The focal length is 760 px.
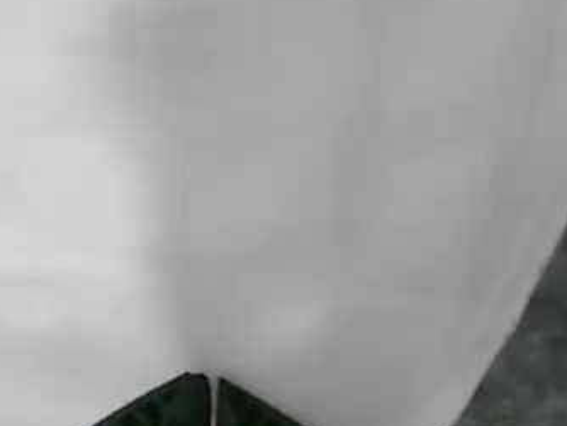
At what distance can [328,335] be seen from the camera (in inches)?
5.47

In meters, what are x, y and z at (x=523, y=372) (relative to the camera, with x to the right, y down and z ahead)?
(0.049, 0.032, 0.154)

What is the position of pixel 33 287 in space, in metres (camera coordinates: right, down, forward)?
(-0.046, 0.014, 0.138)

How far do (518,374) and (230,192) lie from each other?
0.244 ft

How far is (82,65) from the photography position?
112 mm

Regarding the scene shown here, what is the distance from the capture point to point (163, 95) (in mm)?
113

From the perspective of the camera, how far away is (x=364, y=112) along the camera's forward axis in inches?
4.44

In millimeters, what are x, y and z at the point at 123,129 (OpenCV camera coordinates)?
(-24, -13, 116)

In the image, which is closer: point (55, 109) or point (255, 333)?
point (55, 109)

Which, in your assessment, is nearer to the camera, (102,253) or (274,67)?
(274,67)

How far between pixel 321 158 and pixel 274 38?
20 mm

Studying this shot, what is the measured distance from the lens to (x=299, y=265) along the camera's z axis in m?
0.13

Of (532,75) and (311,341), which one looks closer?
(532,75)

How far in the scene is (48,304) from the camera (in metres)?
0.14

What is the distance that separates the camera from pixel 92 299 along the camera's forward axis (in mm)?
138

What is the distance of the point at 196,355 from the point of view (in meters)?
0.14

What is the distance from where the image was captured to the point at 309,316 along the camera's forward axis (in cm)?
13.7

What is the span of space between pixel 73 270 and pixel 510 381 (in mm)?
90

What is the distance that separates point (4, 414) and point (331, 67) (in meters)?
0.10

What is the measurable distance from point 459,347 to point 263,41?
0.230ft

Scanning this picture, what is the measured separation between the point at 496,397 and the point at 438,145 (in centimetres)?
7.0
